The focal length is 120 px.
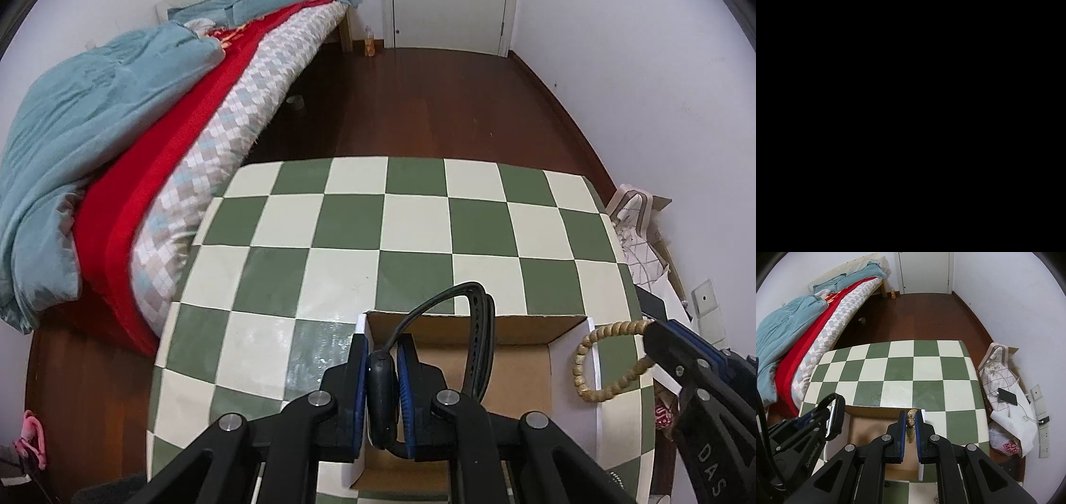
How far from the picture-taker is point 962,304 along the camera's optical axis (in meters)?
1.387

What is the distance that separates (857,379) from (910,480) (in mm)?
293

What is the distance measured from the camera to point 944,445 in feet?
0.214

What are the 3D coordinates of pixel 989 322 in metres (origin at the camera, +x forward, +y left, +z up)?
(0.850, -0.772, 0.597)

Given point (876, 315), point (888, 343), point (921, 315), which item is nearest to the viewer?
point (888, 343)

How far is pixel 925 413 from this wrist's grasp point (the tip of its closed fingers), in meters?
0.137

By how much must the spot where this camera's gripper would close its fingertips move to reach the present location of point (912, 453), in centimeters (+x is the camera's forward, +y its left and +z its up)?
(8.5, -0.4, -10.6)

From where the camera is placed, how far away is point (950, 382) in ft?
0.954

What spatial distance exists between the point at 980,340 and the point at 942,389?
41.53 inches

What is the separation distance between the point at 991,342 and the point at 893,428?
1227 mm

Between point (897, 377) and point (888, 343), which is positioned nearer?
point (897, 377)

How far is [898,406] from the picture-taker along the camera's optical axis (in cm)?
27.2

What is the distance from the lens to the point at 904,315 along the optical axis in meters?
1.273

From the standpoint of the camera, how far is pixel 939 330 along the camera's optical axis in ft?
3.564

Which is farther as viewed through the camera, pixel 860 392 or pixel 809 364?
pixel 809 364

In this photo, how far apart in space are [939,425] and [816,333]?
2.307 feet

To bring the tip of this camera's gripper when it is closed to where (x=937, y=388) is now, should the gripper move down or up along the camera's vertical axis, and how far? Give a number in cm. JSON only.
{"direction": "up", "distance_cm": 2.4}

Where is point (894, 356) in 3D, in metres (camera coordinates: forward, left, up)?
(0.347, 0.047, 0.081)

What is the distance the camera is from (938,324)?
114.1cm

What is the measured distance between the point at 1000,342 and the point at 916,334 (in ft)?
2.571

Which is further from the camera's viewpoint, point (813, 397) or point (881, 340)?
point (881, 340)

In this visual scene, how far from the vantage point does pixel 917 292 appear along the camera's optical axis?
1677 millimetres

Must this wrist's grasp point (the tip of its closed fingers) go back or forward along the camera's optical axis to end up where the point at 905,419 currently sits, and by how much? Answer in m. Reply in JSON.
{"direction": "back", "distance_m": 0.027}

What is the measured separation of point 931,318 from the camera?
3.968ft

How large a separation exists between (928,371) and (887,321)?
1.210 metres

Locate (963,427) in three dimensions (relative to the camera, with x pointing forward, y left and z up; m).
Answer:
(0.235, -0.117, -0.096)

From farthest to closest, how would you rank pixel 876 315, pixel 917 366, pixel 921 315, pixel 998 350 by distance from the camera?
pixel 876 315, pixel 921 315, pixel 998 350, pixel 917 366
